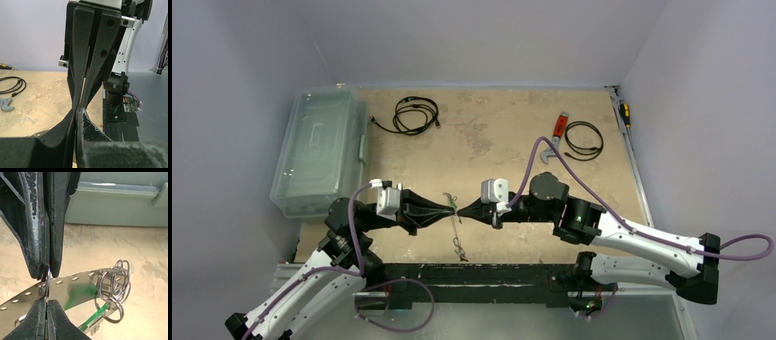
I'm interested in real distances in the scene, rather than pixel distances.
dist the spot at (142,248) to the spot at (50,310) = 19.6 inches.
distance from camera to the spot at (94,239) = 22.9 inches.
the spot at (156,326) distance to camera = 19.8 inches.
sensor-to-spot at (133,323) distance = 19.5 inches.
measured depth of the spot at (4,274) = 19.1 inches.
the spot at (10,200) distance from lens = 6.9 inches.
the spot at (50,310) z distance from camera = 4.7 inches.
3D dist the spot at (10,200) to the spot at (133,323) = 14.7 inches.
